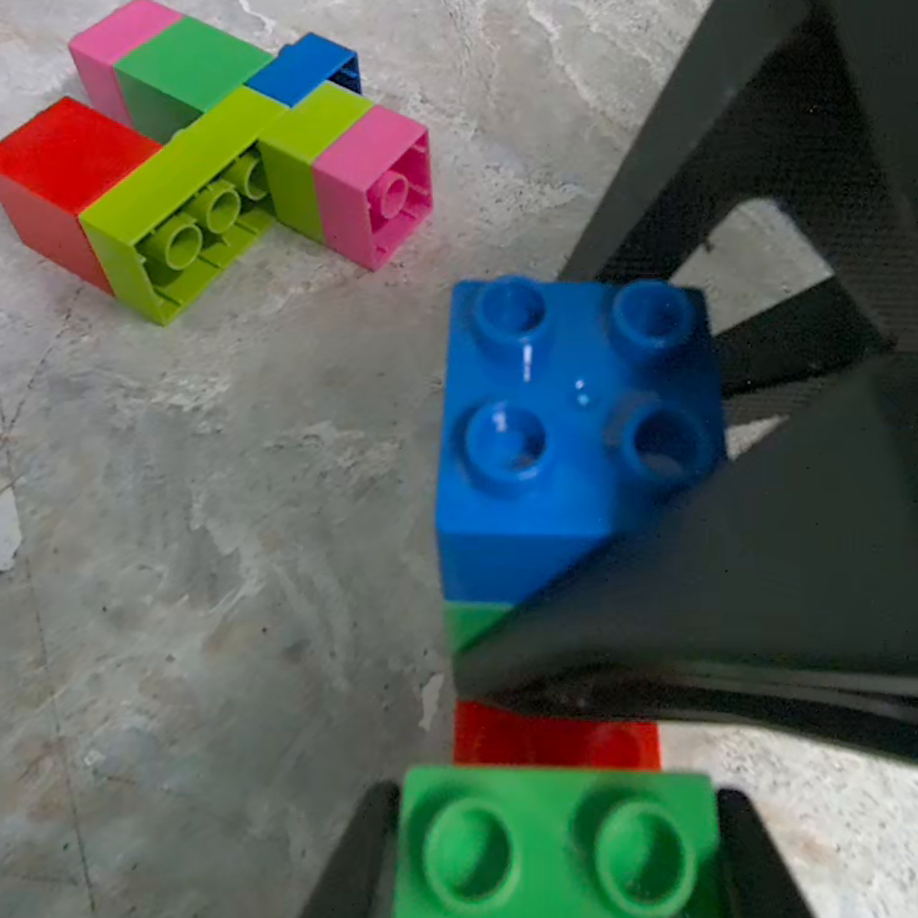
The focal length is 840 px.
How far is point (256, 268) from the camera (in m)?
0.259
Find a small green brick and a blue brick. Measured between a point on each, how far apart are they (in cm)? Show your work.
Small green brick: at (332, 107), depth ~ 25.7 cm
Blue brick: at (581, 372), depth ~ 9.5 cm
Gap in the image plane ~ 9.8 cm
Depth gap = 25.7 - 9.5 = 16.2 cm
Distance = sqrt(gap in the image plane**2 + depth gap**2) = sqrt(9.8**2 + 16.2**2) = 18.9 cm
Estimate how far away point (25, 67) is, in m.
0.311
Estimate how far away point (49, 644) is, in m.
0.190
